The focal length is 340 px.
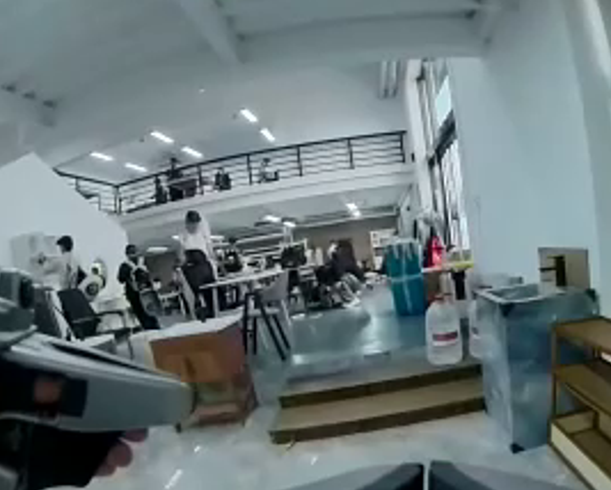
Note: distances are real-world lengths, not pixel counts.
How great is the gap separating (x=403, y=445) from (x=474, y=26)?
301.7 cm

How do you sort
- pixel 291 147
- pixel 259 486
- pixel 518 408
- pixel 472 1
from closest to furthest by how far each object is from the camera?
pixel 518 408 < pixel 259 486 < pixel 472 1 < pixel 291 147

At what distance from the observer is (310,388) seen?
7.814ft

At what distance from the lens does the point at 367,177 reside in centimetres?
538.5

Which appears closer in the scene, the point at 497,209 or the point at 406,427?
the point at 406,427

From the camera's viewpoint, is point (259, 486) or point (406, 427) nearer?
point (259, 486)

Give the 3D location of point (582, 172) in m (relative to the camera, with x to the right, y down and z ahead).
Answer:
(1.280, -0.409, 1.313)

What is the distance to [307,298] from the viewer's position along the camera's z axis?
523.4 centimetres

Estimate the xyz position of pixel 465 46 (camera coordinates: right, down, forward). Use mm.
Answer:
(1098, -1573, 2346)

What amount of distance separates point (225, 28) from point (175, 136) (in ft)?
13.091

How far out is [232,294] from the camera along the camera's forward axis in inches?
154.02

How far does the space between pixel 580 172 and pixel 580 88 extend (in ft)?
1.378

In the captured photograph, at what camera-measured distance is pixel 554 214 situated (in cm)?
161.7

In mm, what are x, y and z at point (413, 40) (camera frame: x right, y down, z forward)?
(701, -1576, 2423)

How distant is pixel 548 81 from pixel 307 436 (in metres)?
2.538

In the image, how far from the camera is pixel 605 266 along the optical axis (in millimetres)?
1205

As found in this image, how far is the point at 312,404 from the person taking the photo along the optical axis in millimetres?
2305

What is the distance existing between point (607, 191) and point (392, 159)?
13.956 ft

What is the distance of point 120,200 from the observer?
629.6 cm

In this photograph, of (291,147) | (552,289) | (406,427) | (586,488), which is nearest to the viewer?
(586,488)

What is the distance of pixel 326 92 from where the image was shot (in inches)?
216.22

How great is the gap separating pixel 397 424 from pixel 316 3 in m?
2.849

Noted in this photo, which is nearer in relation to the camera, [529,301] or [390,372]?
[529,301]
